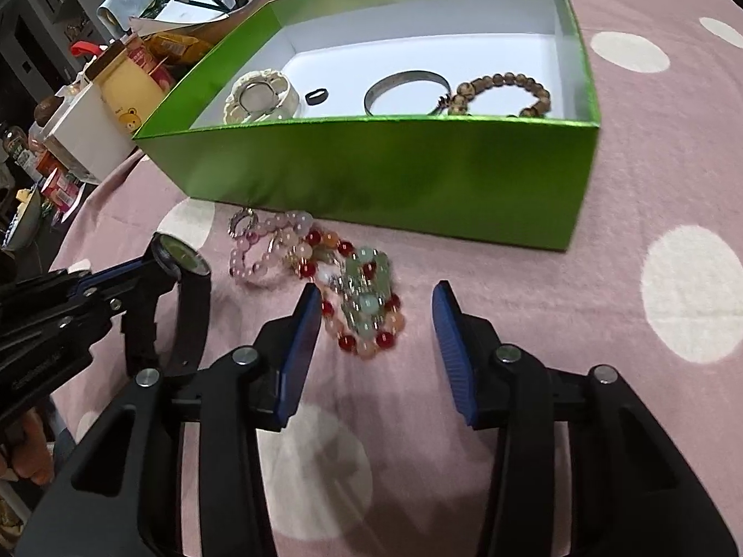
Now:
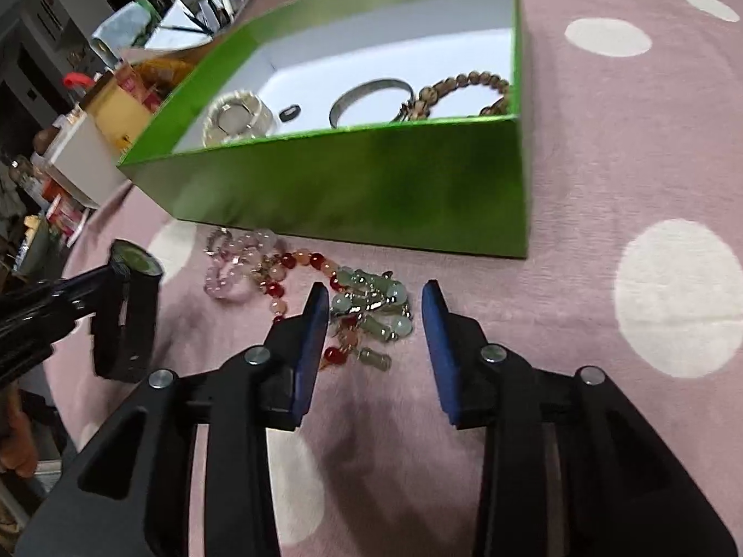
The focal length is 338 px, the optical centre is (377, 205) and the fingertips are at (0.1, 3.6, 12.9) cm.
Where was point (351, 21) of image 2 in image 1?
[377, 11]
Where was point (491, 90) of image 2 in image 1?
[526, 92]
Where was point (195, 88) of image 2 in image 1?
[215, 63]
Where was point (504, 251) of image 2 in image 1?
[546, 244]
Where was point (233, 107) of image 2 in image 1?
[257, 86]
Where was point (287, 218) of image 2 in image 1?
[322, 201]
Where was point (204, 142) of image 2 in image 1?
[225, 120]
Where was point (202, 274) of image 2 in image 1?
[225, 256]
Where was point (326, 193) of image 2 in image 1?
[365, 178]
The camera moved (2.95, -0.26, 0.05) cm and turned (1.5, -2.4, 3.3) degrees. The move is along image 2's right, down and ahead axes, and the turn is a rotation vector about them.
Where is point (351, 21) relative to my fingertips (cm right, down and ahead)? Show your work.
Match in image 1: (377, 11)
Lens distortion: too large to triangulate
Depth ≈ 27.1 cm
Right of the camera ≈ -2.4 cm
Down from the camera ≈ -16.6 cm
Offset = (right, down, depth) − fingertips = (-2.4, -16.6, 27.1) − (0.1, 3.6, 12.9) = (-2.5, -20.2, 14.2) cm
Between the fingers? no
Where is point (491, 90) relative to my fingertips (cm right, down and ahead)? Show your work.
Match in image 1: (526, 92)
Lens distortion: too large to triangulate
Depth ≈ 19.4 cm
Right of the camera ≈ 7.1 cm
Down from the camera ≈ -7.2 cm
Offset = (right, down, depth) − fingertips = (7.1, -7.2, 19.4) − (0.1, 3.6, 12.9) = (7.0, -10.8, 6.5) cm
Between the fingers? no
